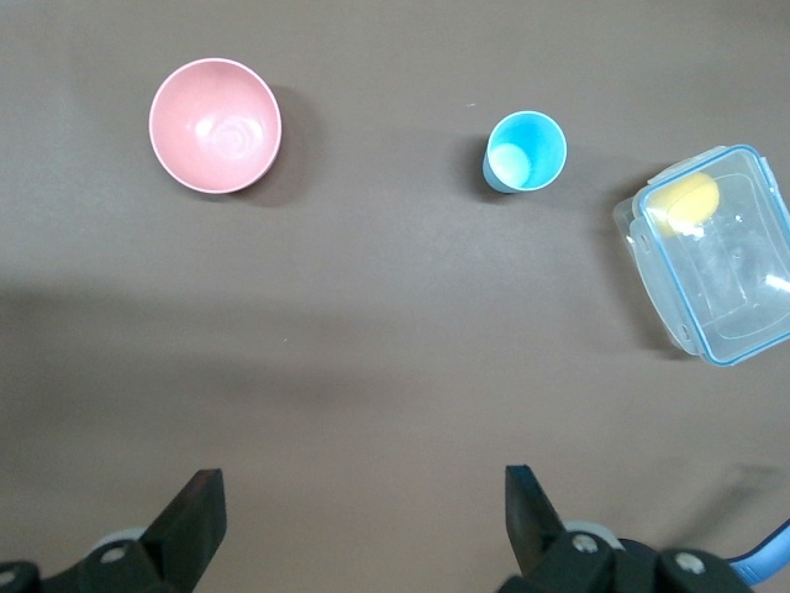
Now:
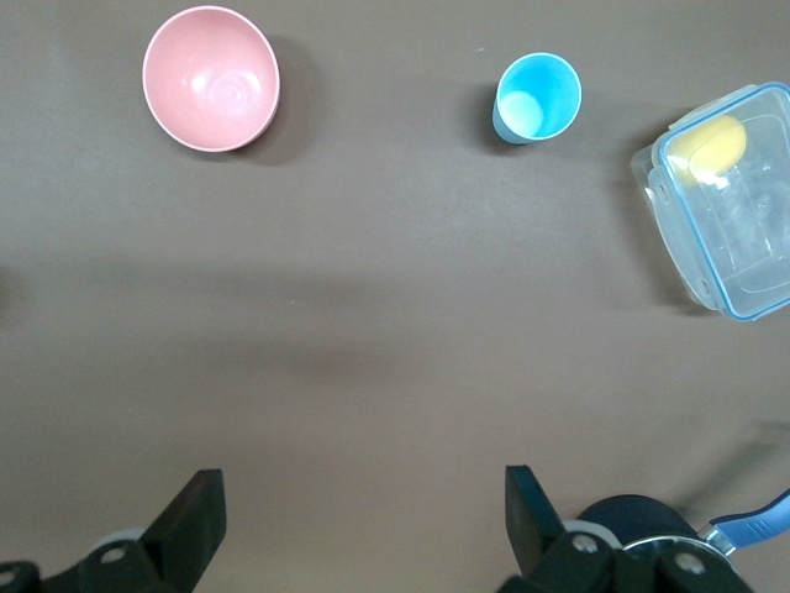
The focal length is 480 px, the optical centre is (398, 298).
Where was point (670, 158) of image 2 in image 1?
[650, 210]
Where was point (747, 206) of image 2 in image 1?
[722, 257]
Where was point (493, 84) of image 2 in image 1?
[483, 137]
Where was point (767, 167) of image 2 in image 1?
[738, 221]
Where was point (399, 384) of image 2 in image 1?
[389, 424]
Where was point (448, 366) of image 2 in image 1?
[438, 406]
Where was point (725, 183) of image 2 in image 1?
[701, 234]
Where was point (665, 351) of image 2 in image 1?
[649, 394]
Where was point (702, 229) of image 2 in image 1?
[681, 277]
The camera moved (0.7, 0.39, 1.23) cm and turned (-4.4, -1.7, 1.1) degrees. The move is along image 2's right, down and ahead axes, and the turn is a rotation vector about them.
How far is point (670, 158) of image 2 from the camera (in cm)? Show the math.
Same point in image 1: (650, 210)
Lens distortion: small
With the camera's turn undone = (650, 210) rotated by (4.4, 1.7, -1.1) degrees = (671, 164)
Shift in y = 164 - 158 = 6 px, too small to triangulate
Estimated depth ~ 45.0 cm
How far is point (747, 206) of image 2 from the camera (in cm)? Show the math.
Same point in image 1: (722, 257)
Lens distortion: small
With the camera's turn undone = (722, 257) rotated by (4.4, 1.7, -1.1) degrees = (745, 212)
Shift in y = 212 - 206 = 6 px, too small to triangulate
Estimated depth ~ 47.3 cm
